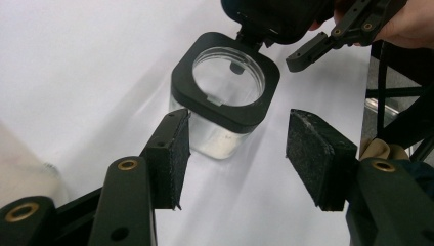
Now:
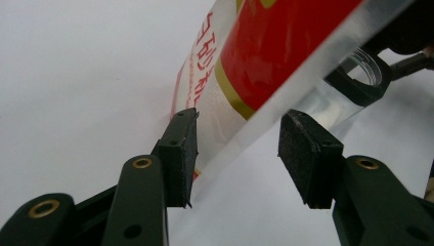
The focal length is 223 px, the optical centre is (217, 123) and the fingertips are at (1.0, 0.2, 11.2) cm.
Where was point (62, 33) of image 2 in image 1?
out of view
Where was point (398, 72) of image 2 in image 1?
[301, 60]
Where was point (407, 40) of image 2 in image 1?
[287, 25]
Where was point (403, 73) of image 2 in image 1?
[308, 60]
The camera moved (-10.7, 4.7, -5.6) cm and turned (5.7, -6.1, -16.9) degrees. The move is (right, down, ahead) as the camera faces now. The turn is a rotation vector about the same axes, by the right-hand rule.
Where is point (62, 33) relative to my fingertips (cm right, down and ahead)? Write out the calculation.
Match in image 1: out of view, so can't triangulate
Depth by eye ≈ 24.0 cm
Right of the camera ≈ -16.8 cm
Down from the camera ≈ -9.8 cm
From the fingertips = (right, down, depth) - fingertips = (-16.8, -9.8, 24.0) - (1.0, 0.2, 11.2) = (-17.8, -10.0, 12.8) cm
Would the fingertips close on that exact spot? no
